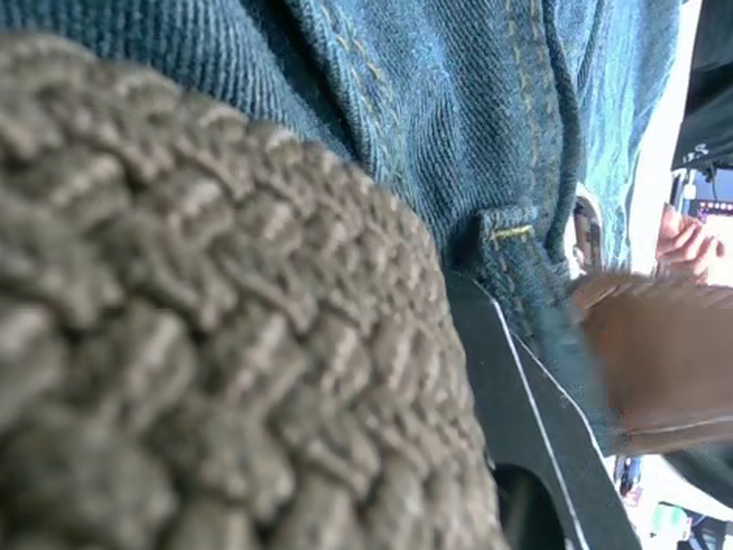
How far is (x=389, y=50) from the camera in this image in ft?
0.316

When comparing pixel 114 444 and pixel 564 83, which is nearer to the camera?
pixel 114 444

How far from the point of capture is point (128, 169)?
51 mm

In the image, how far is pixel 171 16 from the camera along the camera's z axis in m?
0.065

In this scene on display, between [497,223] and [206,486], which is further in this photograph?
[497,223]

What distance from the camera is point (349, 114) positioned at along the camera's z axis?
0.278ft

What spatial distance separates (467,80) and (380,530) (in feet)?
0.276

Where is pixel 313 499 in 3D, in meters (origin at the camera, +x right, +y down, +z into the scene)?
(-0.004, 0.017, 0.047)

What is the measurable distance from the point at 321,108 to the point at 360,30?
16 mm

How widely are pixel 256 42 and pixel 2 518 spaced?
0.057 meters

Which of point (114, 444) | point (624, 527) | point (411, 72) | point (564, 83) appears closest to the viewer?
point (114, 444)

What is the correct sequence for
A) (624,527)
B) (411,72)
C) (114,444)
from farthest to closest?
(411,72)
(624,527)
(114,444)

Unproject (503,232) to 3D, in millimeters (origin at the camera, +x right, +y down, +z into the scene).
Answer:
(25, -8, 113)

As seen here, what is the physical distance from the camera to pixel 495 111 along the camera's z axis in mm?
114

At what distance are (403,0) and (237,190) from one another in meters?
0.058

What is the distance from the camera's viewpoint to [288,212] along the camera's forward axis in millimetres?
61

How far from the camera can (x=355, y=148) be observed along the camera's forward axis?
8.7 cm

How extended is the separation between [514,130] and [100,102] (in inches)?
3.28

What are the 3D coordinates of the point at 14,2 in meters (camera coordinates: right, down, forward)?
(-0.035, -0.027, 0.059)

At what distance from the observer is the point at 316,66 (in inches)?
3.16

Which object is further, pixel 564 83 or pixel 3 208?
pixel 564 83

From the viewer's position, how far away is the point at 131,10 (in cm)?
6.3

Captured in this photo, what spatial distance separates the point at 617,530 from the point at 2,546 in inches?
2.17
